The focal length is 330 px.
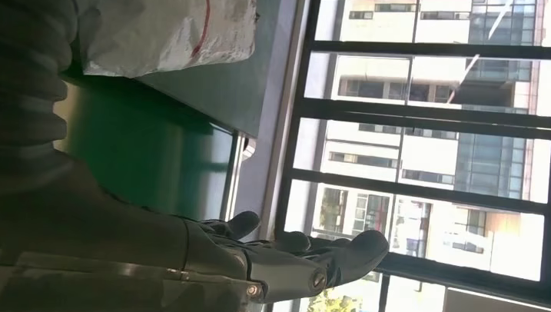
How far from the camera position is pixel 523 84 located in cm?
229.7

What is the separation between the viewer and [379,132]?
102.90 inches

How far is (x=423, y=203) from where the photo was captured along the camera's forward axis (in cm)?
242.9

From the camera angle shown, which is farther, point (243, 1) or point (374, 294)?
point (374, 294)

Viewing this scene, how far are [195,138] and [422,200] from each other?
7.532 ft

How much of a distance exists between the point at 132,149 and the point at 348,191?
2366mm

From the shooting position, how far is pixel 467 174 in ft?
7.743

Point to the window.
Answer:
(446, 143)

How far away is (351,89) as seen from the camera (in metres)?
2.748

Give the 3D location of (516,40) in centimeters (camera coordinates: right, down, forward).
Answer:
(179.1, -86.2, 233.8)

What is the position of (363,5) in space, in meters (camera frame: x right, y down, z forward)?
(0.750, -1.283, 2.767)

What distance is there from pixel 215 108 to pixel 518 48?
2.731 metres

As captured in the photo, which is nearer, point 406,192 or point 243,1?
point 243,1

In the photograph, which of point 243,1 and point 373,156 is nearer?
point 243,1

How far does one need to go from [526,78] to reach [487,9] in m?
0.609

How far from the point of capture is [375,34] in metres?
2.710

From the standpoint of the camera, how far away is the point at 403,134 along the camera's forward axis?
2.551 metres

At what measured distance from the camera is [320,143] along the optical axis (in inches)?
108.47
